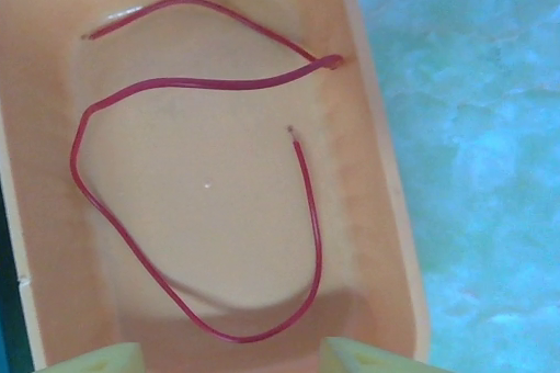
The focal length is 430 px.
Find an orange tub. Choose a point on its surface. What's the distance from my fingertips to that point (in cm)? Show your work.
Where the fingertips would meet: pixel (231, 361), depth ≈ 9.3 cm
Orange tub: pixel (194, 168), depth ≈ 24.0 cm
Ahead = object depth - fingertip depth = 24.0 - 9.3 = 14.7 cm
Right of the fingertips ≈ -1.8 cm
Down from the fingertips ≈ -5.1 cm
Straight-line distance = √(ahead² + right² + down²) = √(14.7² + (-1.8)² + (-5.1)²) = 15.7 cm
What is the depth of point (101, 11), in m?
0.240
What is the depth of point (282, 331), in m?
0.232
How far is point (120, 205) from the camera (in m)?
0.242
